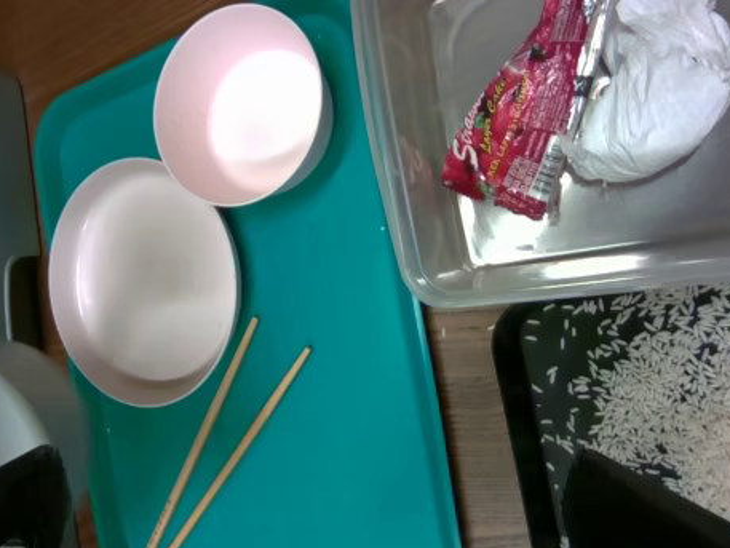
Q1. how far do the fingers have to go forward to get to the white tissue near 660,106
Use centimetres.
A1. 16.6

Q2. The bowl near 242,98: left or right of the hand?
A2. left

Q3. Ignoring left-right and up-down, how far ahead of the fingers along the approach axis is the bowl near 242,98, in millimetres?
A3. 305

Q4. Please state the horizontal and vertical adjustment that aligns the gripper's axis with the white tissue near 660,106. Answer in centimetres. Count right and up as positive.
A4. 15.0, 4.9

